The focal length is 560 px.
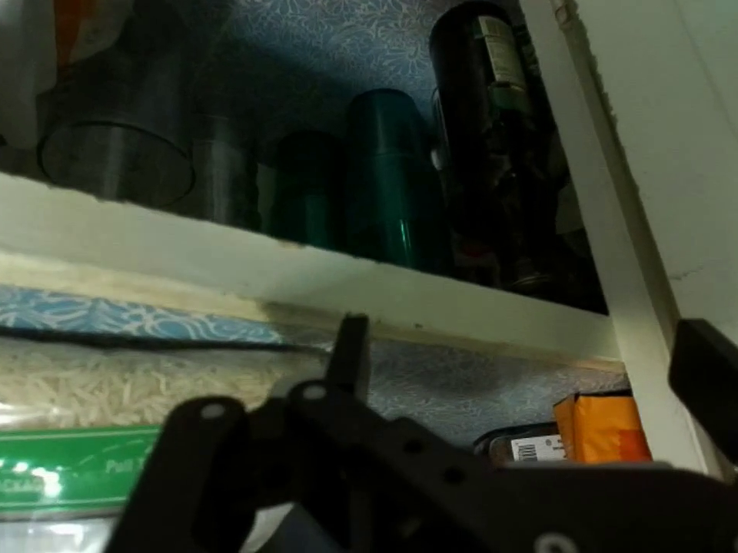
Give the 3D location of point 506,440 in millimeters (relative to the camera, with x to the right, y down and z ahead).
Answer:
(91, 109, 366)

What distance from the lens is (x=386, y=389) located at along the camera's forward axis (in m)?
0.25

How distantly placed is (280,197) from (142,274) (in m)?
0.38

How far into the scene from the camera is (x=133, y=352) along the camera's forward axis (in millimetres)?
158

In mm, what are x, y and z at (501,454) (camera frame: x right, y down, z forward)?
(87, 117, 365)

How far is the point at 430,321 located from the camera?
185mm

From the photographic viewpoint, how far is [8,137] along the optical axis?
10.57 inches

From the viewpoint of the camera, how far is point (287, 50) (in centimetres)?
44.7

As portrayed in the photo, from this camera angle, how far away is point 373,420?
10.1cm

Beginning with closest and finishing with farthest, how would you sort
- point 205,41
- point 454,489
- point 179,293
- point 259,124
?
point 454,489 < point 179,293 < point 205,41 < point 259,124

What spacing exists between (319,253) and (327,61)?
1.100 feet

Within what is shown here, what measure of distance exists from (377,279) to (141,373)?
0.236ft

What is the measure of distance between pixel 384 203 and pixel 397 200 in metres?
0.01

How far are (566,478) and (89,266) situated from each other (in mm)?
109

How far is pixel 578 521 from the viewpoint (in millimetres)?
74

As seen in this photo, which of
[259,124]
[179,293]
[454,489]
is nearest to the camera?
[454,489]

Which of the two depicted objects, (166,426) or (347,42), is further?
(347,42)

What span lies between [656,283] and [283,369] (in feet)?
0.54

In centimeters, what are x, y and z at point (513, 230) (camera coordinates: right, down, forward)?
(9.4, -3.0, 36.0)

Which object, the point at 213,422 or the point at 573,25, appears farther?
the point at 573,25

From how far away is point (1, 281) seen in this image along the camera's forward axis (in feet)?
0.41

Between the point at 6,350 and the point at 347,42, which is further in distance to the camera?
the point at 347,42

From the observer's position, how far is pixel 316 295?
0.16m
